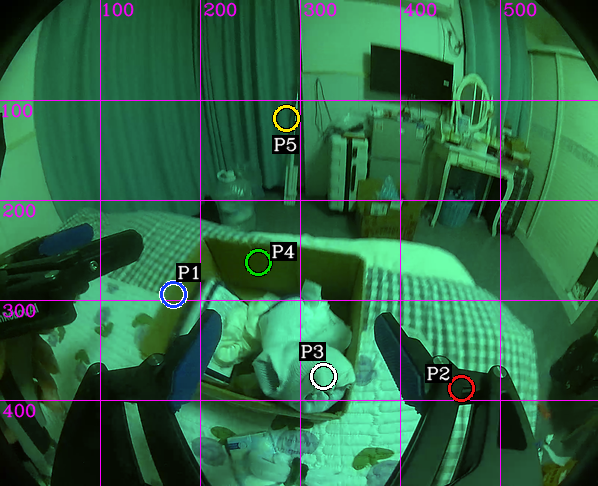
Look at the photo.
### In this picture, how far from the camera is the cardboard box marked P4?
~0.31 m

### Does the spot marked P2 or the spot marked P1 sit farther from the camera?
the spot marked P1

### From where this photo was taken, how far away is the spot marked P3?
~0.15 m

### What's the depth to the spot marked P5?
~1.81 m

